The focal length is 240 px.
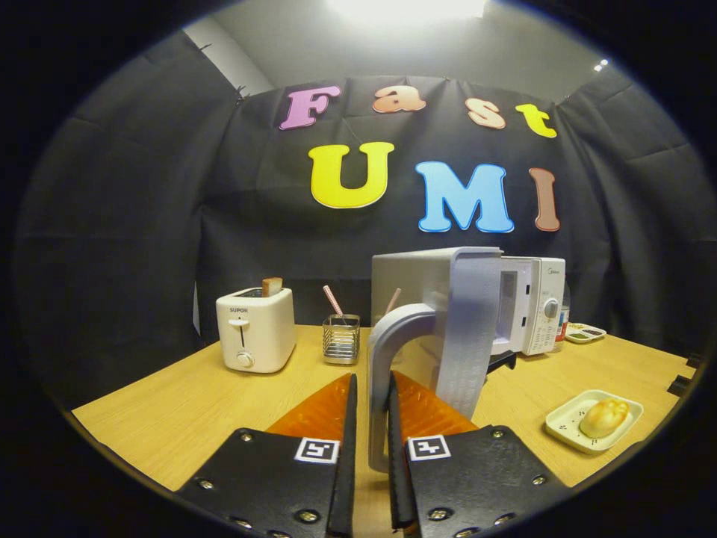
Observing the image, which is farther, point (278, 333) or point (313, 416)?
point (278, 333)

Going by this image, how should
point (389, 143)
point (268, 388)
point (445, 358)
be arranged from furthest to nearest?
point (389, 143), point (268, 388), point (445, 358)

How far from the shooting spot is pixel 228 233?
2.708 feet

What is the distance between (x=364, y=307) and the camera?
2.576 ft

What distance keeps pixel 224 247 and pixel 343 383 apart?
878 mm

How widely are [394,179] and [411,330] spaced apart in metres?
0.771

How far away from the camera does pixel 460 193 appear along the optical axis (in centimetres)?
74.8

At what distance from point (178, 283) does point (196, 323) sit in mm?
218

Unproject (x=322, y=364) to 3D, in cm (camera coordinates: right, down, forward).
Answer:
(-7.4, 21.7, 45.1)

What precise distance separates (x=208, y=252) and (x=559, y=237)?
1.367 metres

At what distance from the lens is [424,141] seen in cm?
77.2

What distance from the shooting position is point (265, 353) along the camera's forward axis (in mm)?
395

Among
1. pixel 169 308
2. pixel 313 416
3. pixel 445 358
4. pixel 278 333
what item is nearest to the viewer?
pixel 313 416

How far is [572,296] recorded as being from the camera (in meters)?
0.688

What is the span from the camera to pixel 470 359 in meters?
0.111

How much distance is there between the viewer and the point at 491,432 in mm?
59

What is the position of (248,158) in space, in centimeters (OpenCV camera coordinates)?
(-45.7, -52.5, 83.7)

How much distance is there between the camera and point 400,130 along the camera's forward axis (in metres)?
0.787

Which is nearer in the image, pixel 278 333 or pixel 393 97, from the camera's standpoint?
pixel 278 333

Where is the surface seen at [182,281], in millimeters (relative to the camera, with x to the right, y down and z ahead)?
(-648, 43, 730)

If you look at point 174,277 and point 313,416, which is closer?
point 313,416

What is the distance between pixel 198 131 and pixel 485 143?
1.150 meters

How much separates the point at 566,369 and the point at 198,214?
1.253 meters
